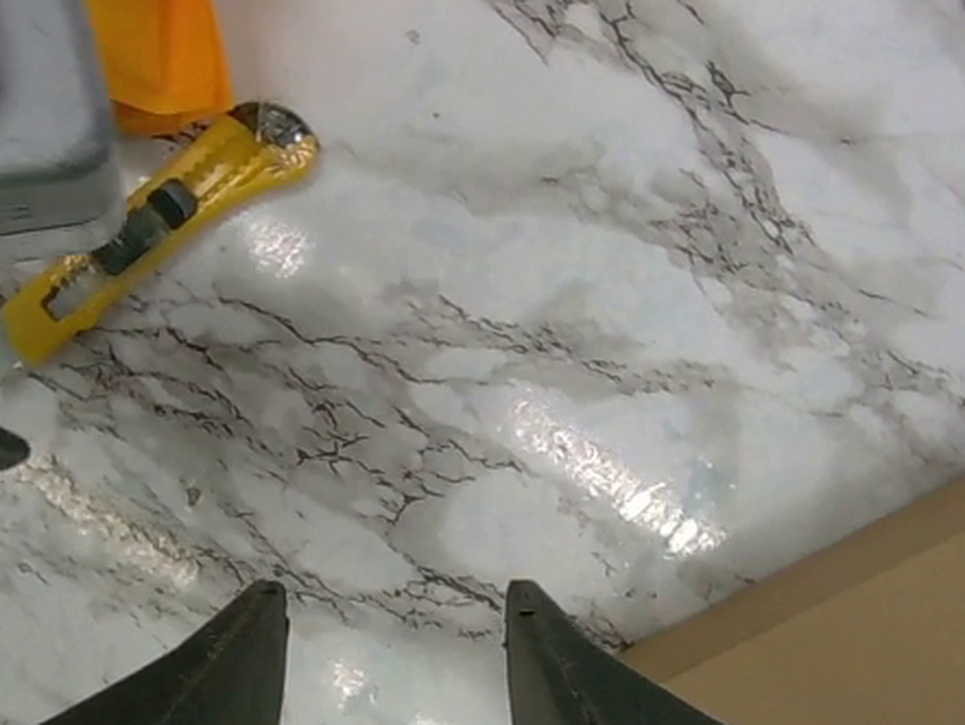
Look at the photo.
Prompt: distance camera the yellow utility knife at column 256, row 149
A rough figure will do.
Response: Looks like 295 mm.

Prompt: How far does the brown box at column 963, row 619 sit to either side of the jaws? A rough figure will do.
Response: 173 mm right.

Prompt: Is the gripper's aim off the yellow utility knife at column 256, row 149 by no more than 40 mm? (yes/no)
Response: No

